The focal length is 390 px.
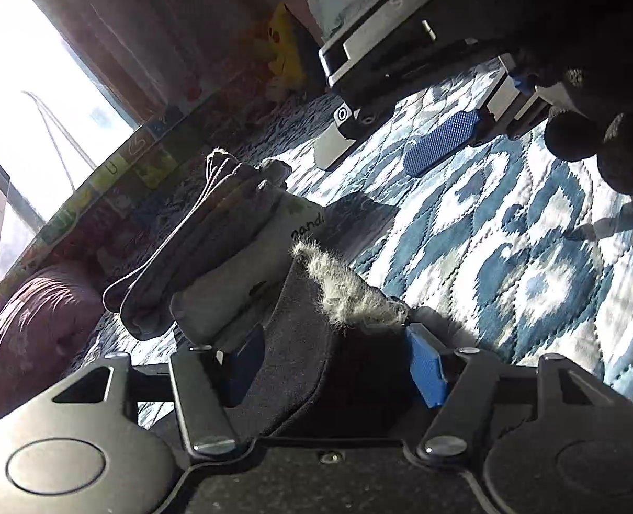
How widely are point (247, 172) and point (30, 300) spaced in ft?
3.771

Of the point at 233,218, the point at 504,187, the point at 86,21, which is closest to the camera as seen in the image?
the point at 504,187

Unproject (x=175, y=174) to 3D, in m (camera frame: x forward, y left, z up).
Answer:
(1.669, 0.644, 0.368)

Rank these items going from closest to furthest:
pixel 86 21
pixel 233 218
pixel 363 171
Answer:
pixel 233 218
pixel 363 171
pixel 86 21

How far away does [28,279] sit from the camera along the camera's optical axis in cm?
134.6

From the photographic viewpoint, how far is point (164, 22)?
145.5 cm

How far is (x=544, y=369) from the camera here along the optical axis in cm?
8.1

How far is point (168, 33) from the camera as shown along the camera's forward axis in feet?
4.842

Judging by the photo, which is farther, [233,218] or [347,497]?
[233,218]

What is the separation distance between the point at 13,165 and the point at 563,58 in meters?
1.969

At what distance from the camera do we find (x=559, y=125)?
0.116 meters

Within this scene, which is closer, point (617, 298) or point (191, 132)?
point (617, 298)

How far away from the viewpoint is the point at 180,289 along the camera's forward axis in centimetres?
40.9

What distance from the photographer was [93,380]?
0.265 ft

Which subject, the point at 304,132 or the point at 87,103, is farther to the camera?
the point at 87,103

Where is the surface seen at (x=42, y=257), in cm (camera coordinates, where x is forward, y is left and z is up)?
(141.8, 121.7, -1.3)

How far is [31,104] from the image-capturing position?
130.6 cm

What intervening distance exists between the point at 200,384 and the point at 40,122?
1.852m

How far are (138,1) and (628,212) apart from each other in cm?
194.5

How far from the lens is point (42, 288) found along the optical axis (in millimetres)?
1133

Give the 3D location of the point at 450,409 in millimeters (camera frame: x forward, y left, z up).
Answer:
(72, -27, -31)

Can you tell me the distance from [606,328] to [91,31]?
202.5cm

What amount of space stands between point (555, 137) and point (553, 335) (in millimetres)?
88
